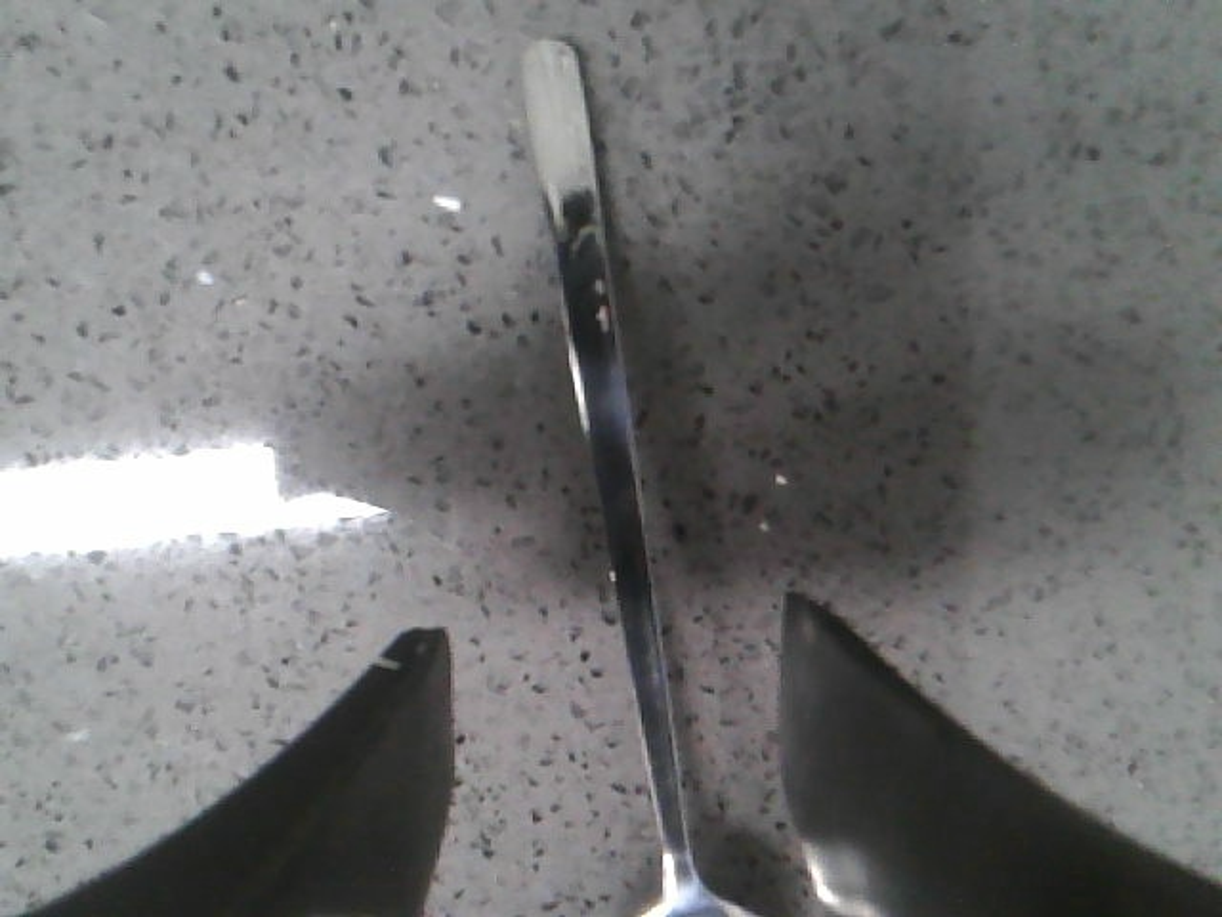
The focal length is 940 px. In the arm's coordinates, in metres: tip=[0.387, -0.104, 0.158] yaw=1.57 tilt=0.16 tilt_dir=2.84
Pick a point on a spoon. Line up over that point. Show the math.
Spoon: at (558, 119)
Where the gripper would land: (613, 573)
Offset right in the image ≈ -0.006 m
Offset up in the image ≈ 0.073 m
Image right, in the arm's axes = (cos(yaw), sin(yaw)) = (cos(1.57), sin(1.57)) = (0.001, 1.000)
Image up, in the arm's axes = (-sin(yaw), cos(yaw)) = (-1.000, 0.001)
Move = offset right × image right + offset up × image up = -0.006 × (0.001, 1.000) + 0.073 × (-1.000, 0.001) = (-0.073, -0.006) m
New position = tip + move = (0.387, -0.104) + (-0.073, -0.006) = (0.314, -0.110) m
Length of the move = √((-0.073)² + (-0.006)²) = 0.073 m
Already lined up (within 0.02 m)? 0.073 ≥ 0.02, so no
